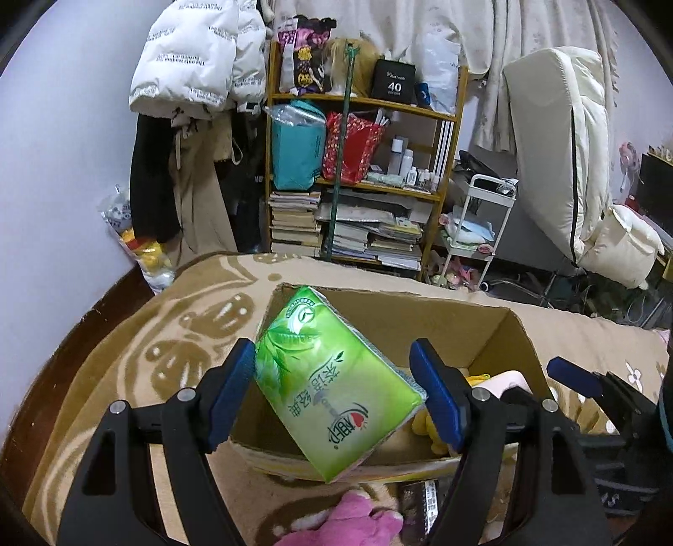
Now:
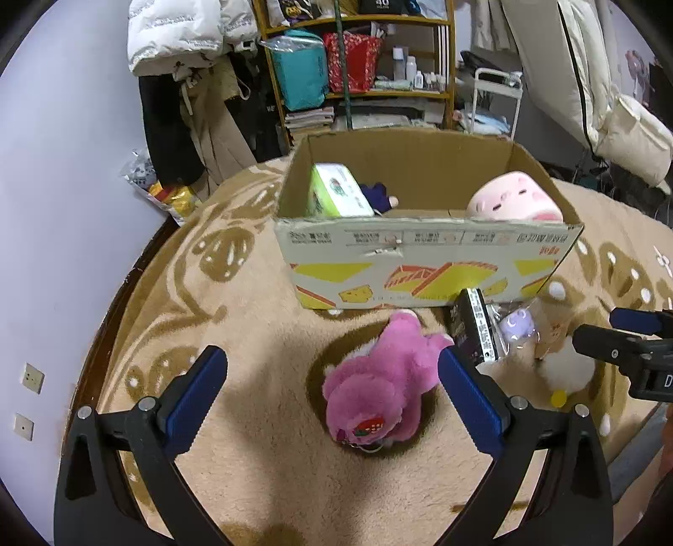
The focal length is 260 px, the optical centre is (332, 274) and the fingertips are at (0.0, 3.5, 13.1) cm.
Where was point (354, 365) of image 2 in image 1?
[303, 540]
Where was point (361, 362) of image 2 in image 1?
[311, 539]
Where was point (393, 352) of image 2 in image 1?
[342, 537]
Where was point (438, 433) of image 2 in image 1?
out of view
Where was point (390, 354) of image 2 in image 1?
[338, 538]
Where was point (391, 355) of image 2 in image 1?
[340, 540]
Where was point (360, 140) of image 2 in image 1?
[344, 298]
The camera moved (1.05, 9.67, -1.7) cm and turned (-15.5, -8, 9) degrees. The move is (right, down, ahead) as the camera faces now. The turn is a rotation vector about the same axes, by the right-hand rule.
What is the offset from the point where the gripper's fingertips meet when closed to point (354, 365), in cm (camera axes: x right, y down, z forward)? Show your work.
In image 1: (303, 540)
Lens distortion: too large to triangulate
Depth ≈ 18.1 cm
Right of the camera ≈ 1.6 cm
Down from the camera ≈ 6.6 cm
Offset = (right, down, depth) - fingertips = (1.6, 6.6, 18.1) - (0.0, 3.5, 13.1) = (1.6, 3.1, 5.0) cm
Between the fingers? no
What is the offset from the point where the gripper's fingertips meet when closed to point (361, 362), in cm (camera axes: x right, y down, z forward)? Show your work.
In image 1: (311, 539)
Lens distortion: too large to triangulate
Depth ≈ 18.1 cm
Right of the camera ≈ 2.1 cm
Down from the camera ≈ 6.4 cm
Offset = (right, down, depth) - fingertips = (2.1, 6.4, 18.1) - (0.0, 3.5, 13.1) = (2.1, 2.9, 5.0) cm
Between the fingers? no
